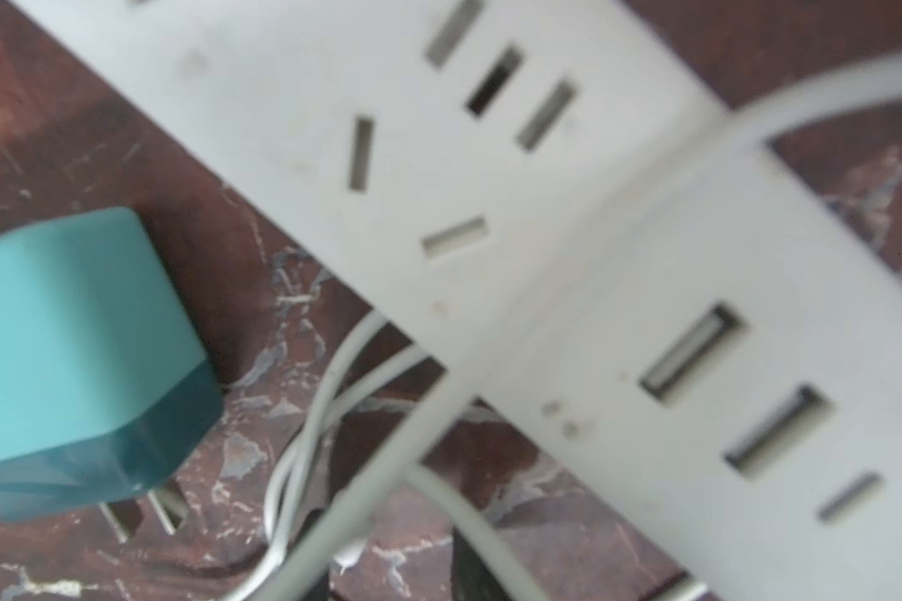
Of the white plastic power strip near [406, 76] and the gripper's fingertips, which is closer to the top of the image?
The white plastic power strip near [406, 76].

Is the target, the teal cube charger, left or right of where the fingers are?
Left.

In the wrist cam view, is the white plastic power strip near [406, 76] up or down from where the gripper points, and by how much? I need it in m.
0.086 m up.

